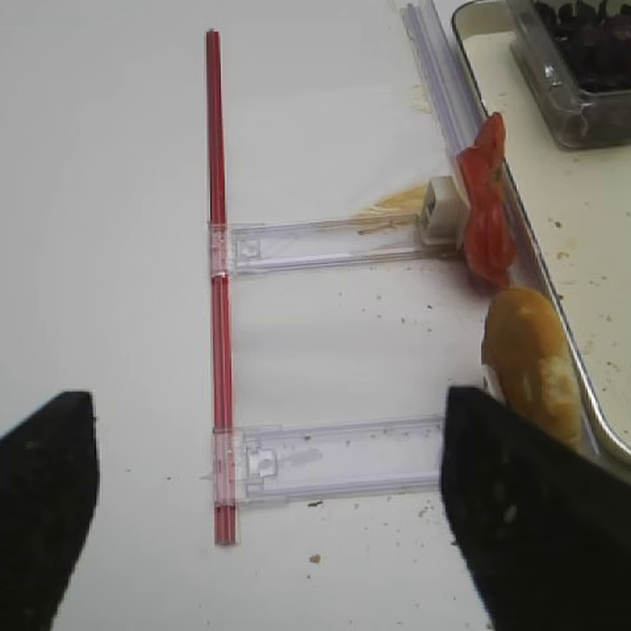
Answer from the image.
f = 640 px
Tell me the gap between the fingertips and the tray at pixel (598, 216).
Straight-line range from the fingertips to the tray at pixel (598, 216): 36.0 centimeters.
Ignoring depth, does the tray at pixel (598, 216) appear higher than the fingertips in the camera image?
Yes.
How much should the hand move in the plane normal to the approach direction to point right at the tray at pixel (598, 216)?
The in-plane displacement from the gripper axis to the tray at pixel (598, 216) amounts to 21.0 centimeters right and 3.8 centimeters down.
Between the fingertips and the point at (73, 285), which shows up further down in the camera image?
In the camera image, the fingertips appear further down.
